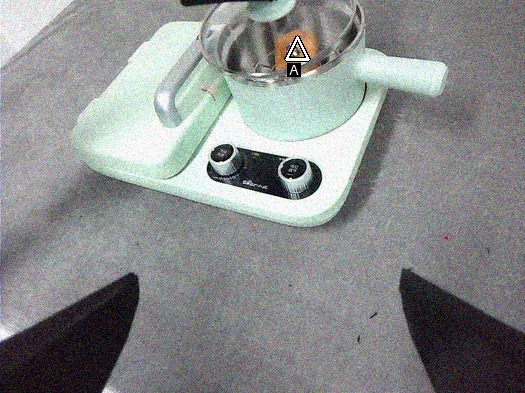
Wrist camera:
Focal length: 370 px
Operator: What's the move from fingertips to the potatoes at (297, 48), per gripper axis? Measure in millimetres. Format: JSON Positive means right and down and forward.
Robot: {"right_mm": 27, "down_mm": -75, "forward_mm": 285}
